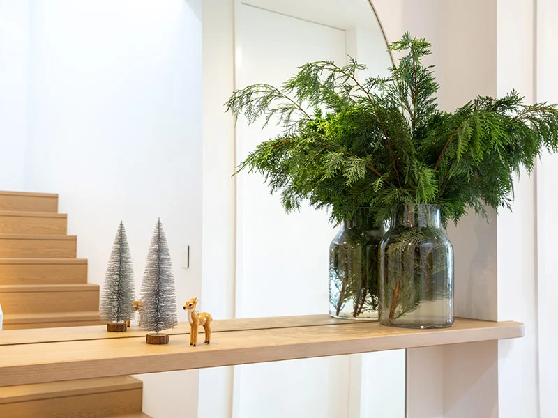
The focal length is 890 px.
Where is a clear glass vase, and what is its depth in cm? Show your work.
Position in the image: (416, 269)
Endpoints: (416, 204), (416, 327)
Apparent span = 327 - 204 = 123 px
Physical span ≈ 26.9 cm
Depth = focal length × physical span / apparent span = 890 × 26.9 / 123 = 194.6 cm
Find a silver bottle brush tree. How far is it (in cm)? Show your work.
Position in the image: (157, 290)
Endpoints: (157, 343), (159, 219)
Apparent span = √((159 - 157)² + (343 - 219)²) = 124 px
Physical span ≈ 24.0 cm
Depth = focal length × physical span / apparent span = 890 × 24.0 / 124 = 172.3 cm
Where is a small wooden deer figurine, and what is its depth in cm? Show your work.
Position in the image: (197, 322)
Endpoints: (190, 299), (204, 343)
Apparent span = √((204 - 190)² + (343 - 299)²) = 46 px
Physical span ≈ 8.7 cm
Depth = focal length × physical span / apparent span = 890 × 8.7 / 46 = 168.3 cm
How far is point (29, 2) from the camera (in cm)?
181.9
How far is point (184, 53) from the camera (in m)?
1.927
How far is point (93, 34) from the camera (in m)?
1.865
